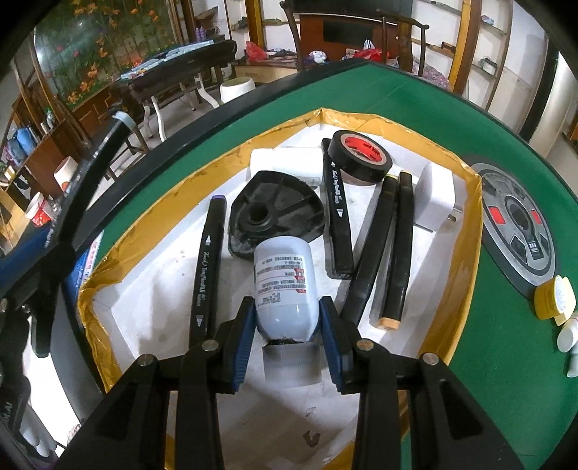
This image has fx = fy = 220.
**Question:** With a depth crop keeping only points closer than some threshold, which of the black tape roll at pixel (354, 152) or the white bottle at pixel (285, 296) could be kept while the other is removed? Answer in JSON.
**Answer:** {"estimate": "the white bottle"}

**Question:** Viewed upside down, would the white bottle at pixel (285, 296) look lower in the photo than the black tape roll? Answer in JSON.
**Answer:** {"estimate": "no"}

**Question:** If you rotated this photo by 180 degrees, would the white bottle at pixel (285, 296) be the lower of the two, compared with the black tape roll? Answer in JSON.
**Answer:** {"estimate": "no"}

